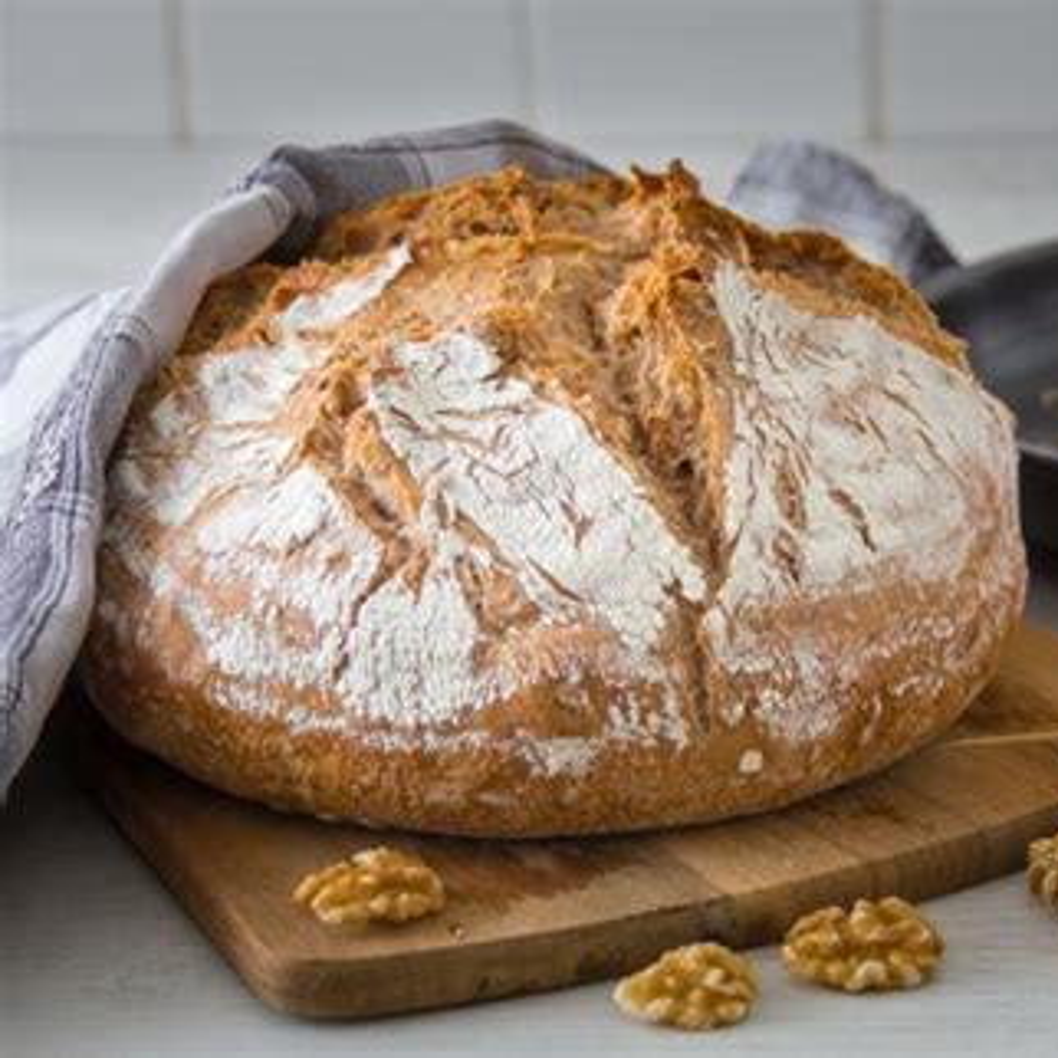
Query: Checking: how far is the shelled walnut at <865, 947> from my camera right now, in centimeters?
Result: 93.7 centimeters
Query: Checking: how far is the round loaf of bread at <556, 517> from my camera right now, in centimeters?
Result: 97.7 centimeters
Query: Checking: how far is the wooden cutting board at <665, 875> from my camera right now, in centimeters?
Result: 96.4 centimeters
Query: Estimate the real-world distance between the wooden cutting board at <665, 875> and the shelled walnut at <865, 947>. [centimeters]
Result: 5.4 centimeters
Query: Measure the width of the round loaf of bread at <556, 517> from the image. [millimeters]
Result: 213 millimeters
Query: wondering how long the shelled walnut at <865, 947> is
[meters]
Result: 0.035 meters
